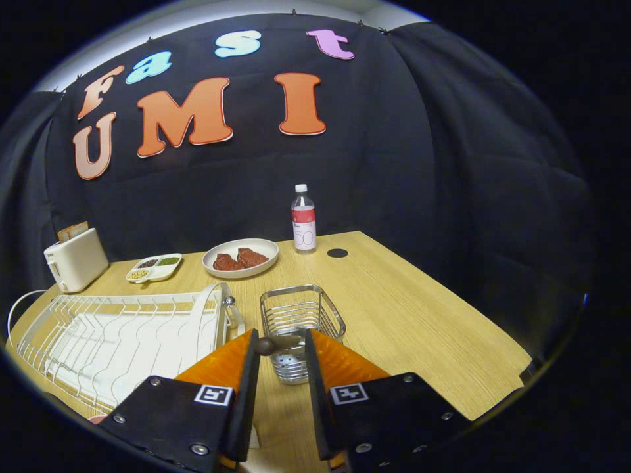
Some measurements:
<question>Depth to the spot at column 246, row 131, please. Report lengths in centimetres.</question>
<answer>55.1 cm</answer>
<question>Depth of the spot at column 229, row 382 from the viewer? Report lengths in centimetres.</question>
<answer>6.9 cm</answer>
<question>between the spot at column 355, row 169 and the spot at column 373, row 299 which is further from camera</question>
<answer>the spot at column 355, row 169</answer>
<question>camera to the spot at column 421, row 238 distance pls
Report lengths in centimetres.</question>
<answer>80.6 cm</answer>
